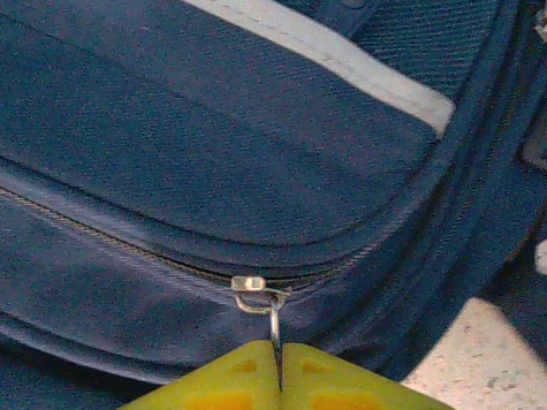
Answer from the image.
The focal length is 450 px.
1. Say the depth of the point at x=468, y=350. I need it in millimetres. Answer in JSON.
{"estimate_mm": 204}
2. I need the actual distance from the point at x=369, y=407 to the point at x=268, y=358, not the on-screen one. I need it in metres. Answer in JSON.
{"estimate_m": 0.020}
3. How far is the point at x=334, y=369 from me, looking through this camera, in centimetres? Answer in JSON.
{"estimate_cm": 7.8}
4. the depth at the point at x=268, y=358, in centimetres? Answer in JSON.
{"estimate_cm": 8.2}
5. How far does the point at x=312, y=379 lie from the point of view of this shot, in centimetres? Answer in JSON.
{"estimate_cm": 7.4}
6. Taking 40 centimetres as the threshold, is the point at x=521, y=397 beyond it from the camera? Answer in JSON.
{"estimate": false}
